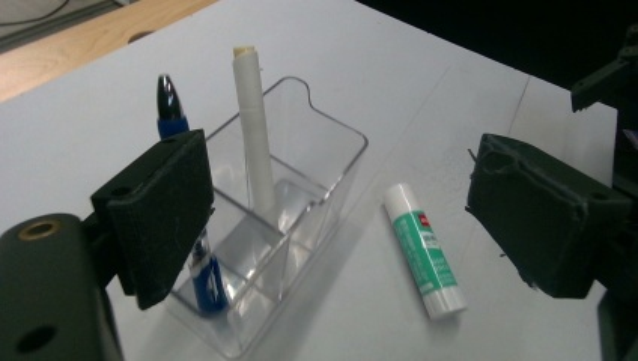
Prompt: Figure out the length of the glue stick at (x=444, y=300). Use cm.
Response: About 9.5 cm

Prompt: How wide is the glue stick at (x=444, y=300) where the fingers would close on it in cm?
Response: About 2.4 cm

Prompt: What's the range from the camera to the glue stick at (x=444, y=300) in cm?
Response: About 20.4 cm

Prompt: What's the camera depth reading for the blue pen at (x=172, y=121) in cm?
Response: About 12.6 cm

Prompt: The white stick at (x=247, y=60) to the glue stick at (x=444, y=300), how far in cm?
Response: About 18.0 cm

